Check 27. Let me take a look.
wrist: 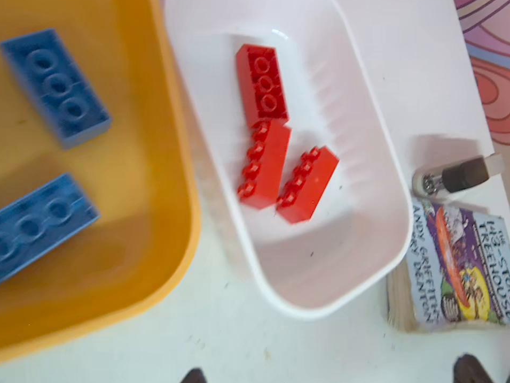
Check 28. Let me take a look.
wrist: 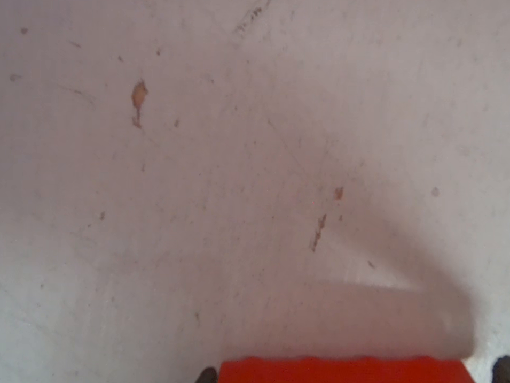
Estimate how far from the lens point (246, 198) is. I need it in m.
0.095
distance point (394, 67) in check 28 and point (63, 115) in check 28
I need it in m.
0.084
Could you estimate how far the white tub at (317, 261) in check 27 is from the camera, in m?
0.324
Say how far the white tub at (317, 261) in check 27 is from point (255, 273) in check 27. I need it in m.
0.111
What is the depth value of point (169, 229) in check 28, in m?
0.099
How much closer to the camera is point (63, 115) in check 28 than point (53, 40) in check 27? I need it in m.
0.147
